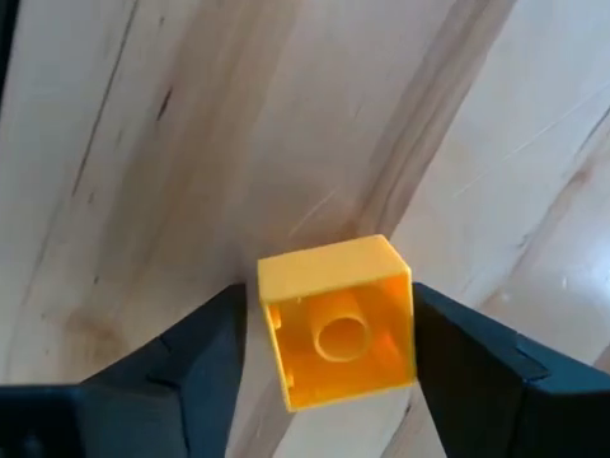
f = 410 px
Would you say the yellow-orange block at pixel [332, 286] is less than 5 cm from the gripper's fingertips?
Yes.

